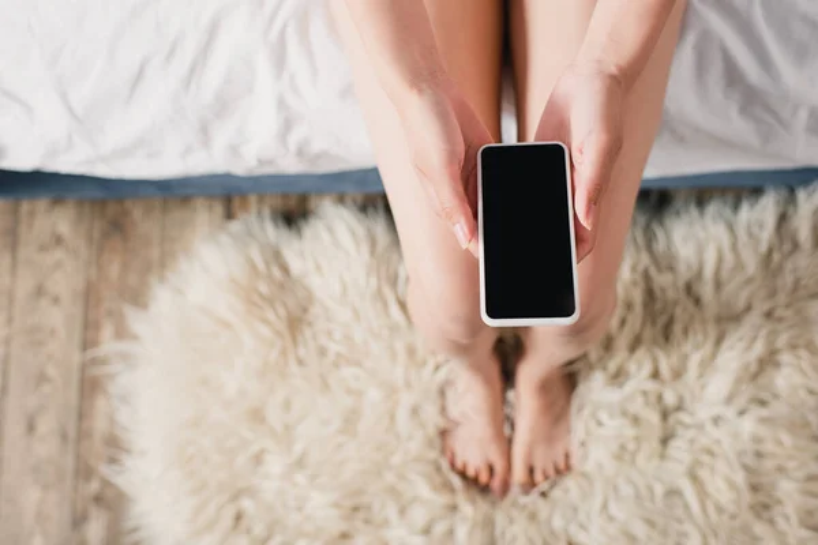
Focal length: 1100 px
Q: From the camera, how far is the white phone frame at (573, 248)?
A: The white phone frame at (573, 248) sits about 35.3 inches away.
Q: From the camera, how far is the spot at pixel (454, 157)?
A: The spot at pixel (454, 157) sits about 36.5 inches away.
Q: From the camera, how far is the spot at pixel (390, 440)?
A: The spot at pixel (390, 440) sits about 51.8 inches away.
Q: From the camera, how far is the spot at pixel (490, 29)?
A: The spot at pixel (490, 29) sits about 40.9 inches away.
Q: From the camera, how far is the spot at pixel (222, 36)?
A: The spot at pixel (222, 36) sits about 40.6 inches away.
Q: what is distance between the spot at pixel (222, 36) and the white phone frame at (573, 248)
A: About 15.5 inches.
